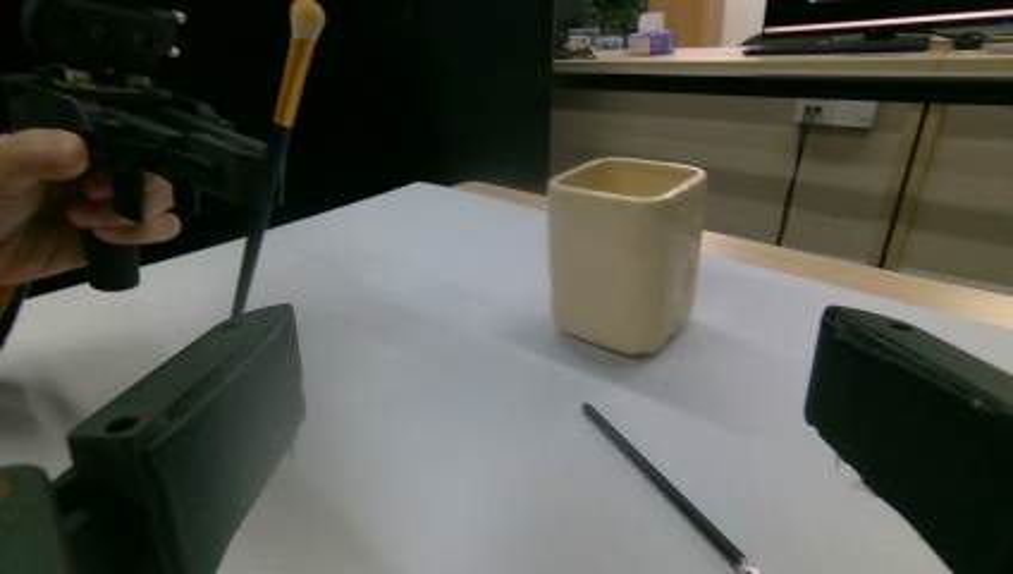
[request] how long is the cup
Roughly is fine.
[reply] Roughly 0.14 m
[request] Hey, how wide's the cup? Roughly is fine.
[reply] Roughly 0.09 m
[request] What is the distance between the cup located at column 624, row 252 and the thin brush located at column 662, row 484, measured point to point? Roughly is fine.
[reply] Roughly 0.13 m
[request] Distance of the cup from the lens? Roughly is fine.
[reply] Roughly 0.30 m
